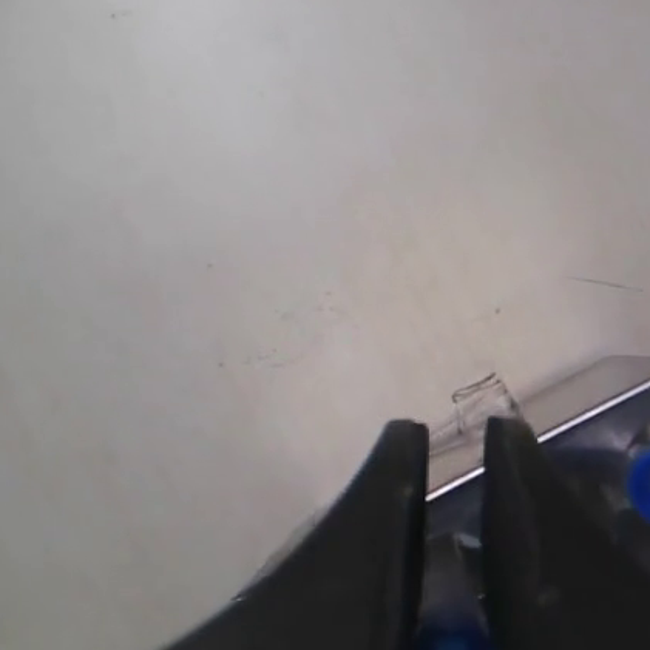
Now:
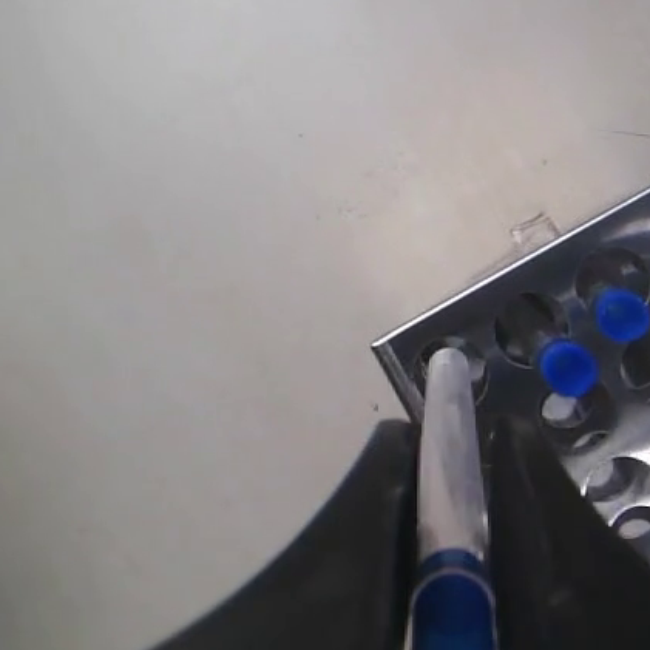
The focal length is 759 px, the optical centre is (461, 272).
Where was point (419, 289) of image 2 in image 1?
[337, 460]
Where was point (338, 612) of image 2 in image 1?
on the gripper
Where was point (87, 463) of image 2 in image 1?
out of view
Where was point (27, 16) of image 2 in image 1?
out of view
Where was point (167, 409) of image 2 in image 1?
[11, 600]
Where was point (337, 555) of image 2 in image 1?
on the gripper
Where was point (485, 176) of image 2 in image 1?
[426, 324]
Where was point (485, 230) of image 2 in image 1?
[422, 390]
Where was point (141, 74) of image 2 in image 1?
[23, 183]
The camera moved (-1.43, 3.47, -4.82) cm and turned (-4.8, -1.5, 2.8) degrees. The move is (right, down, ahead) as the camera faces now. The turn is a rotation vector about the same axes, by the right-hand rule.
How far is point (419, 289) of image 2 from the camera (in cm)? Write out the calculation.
Same point in image 1: (337, 460)
Lens distortion: small
Corrected for the turn = (337, 460) rotated by (4.8, 1.5, -2.8) degrees = (367, 398)
Parallax in y = 398 - 289 = 109 px
Pixels from centre = 398 - 272 = 126 px
Depth = (focal length × move down - pixels from centre × move ahead) / parallax = (759 × 3.47 - 126 × (-4.82)) / 109 = (2633.73 - (-607.32)) / 109 = 3241.05 / 109 = 29.7 cm
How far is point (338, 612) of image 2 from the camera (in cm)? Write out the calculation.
Same point in image 1: it moves with the camera, so can't triangulate
Estimated depth ≈ 6.7 cm
